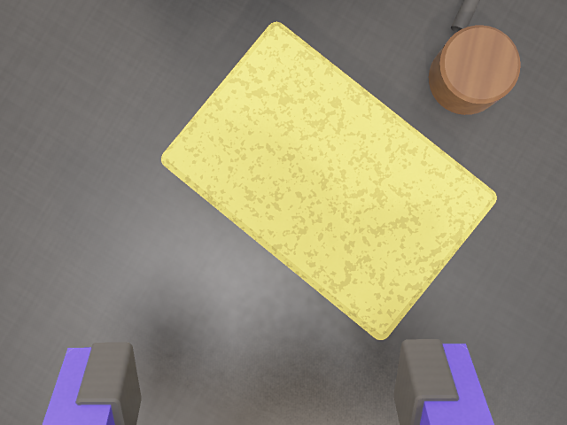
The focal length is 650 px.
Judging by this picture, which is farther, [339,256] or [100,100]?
[100,100]

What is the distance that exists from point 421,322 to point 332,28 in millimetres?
112

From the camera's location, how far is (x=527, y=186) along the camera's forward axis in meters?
0.239

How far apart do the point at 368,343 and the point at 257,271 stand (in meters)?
0.048

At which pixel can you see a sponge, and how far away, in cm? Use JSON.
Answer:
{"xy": [329, 180], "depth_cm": 20.4}

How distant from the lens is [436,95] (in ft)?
0.775

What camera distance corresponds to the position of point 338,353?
0.235 metres

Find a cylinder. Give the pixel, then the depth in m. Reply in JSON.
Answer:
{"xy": [474, 70], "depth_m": 0.221}

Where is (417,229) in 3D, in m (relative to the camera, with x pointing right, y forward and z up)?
(0.041, 0.203, -0.005)

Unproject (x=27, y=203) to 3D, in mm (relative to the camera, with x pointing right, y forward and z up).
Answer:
(-94, 239, 3)

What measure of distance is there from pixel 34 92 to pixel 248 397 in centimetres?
13.7

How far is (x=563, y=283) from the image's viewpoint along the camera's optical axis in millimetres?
236

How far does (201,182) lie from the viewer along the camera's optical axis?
0.668ft

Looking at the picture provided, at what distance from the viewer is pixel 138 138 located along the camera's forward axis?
24.0 cm

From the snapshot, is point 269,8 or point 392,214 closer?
point 392,214

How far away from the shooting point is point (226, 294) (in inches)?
9.31

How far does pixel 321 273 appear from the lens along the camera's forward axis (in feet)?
0.662

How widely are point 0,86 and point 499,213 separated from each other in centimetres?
18.9
